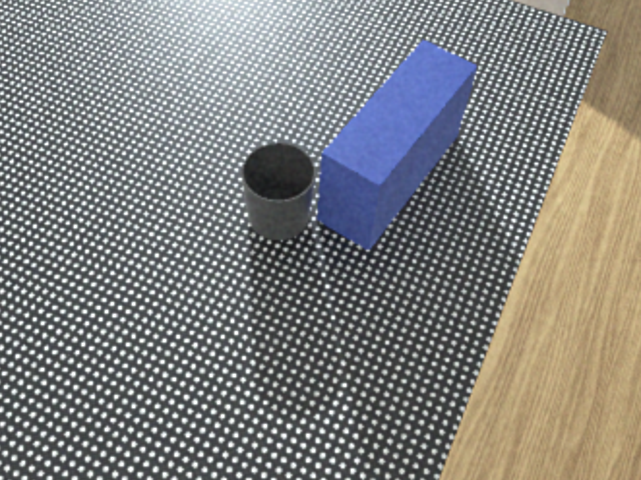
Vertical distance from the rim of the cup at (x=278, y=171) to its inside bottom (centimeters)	8
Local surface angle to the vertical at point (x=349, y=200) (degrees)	0
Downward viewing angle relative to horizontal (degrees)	58
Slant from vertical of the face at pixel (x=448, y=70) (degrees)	90
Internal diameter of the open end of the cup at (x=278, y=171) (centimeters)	7
